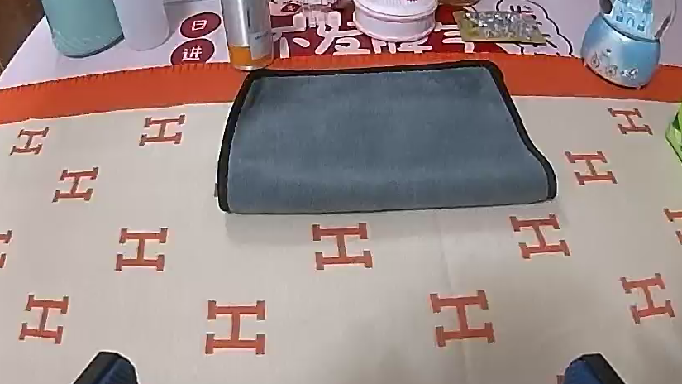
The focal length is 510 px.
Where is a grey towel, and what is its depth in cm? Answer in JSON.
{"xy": [385, 141], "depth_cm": 47.9}
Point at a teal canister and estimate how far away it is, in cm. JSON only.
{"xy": [79, 2], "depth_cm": 54.0}
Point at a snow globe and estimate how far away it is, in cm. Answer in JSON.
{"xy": [629, 26], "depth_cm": 51.0}
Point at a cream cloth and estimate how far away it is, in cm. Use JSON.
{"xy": [348, 316], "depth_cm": 38.5}
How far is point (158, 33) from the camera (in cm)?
60.0
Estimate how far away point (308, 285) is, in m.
0.401
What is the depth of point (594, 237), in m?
0.425
